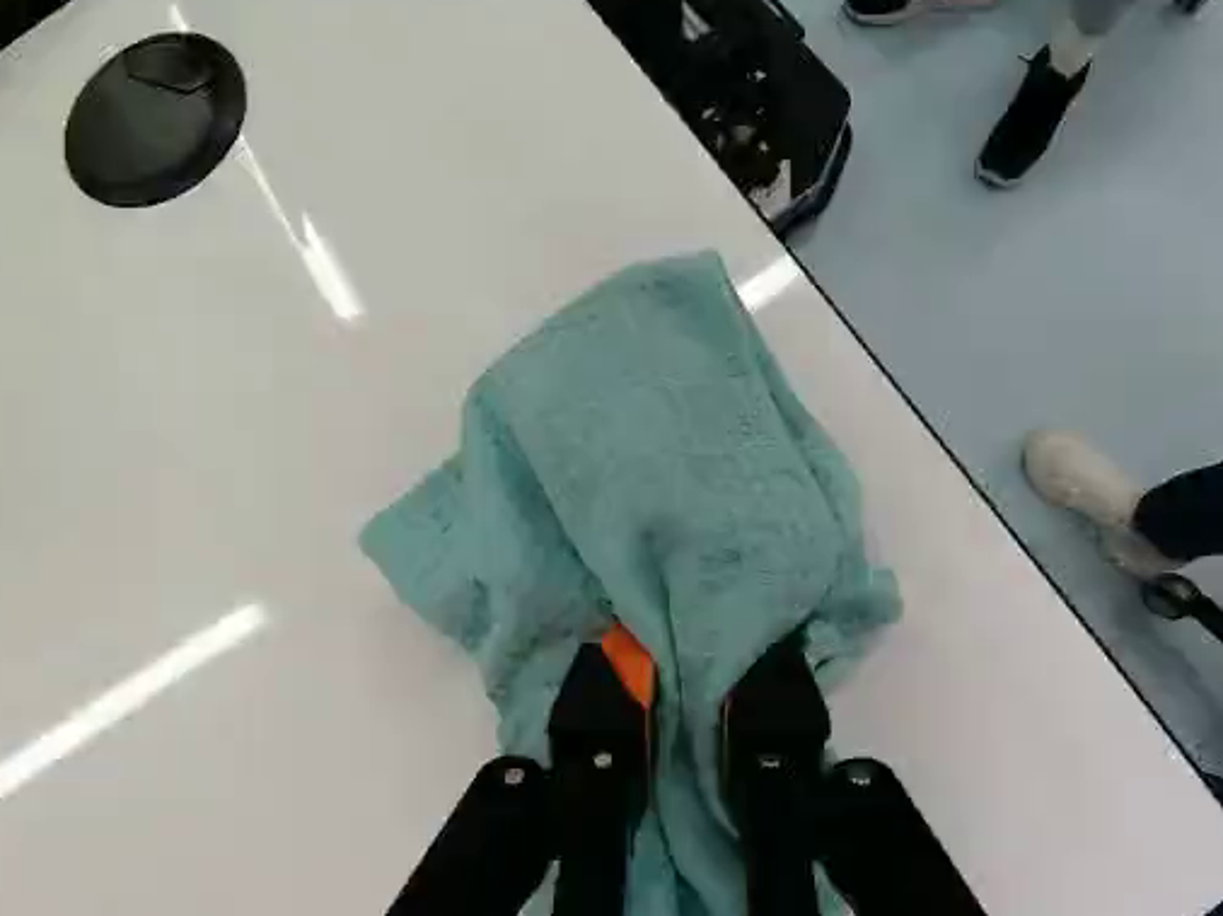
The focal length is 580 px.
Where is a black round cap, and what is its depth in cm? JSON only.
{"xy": [158, 119], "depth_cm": 25.0}
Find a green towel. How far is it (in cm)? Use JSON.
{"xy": [641, 477], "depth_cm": 13.6}
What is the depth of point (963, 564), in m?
0.214
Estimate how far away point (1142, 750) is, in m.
0.203
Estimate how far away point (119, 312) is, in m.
0.242
